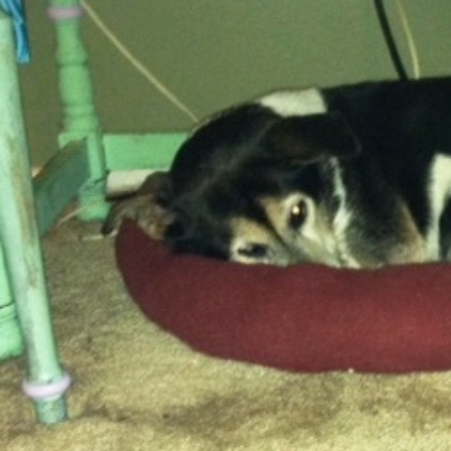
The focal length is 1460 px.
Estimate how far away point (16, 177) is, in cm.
131.3
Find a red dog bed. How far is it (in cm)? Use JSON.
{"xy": [368, 309], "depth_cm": 147.0}
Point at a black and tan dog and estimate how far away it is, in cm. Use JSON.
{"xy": [410, 179], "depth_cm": 169.7}
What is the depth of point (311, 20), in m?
1.99
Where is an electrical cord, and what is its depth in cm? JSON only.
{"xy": [384, 20], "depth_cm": 196.0}
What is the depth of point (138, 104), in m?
2.03
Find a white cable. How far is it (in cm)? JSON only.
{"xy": [138, 63], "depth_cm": 199.9}
